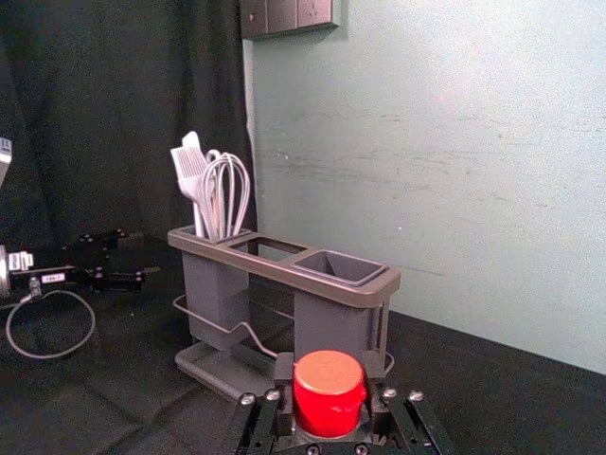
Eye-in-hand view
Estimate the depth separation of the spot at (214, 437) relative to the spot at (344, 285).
Just about 74 mm.

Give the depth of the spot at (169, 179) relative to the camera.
That's 929 mm.

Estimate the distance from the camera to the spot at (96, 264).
Roughly 424 mm from the viewpoint.

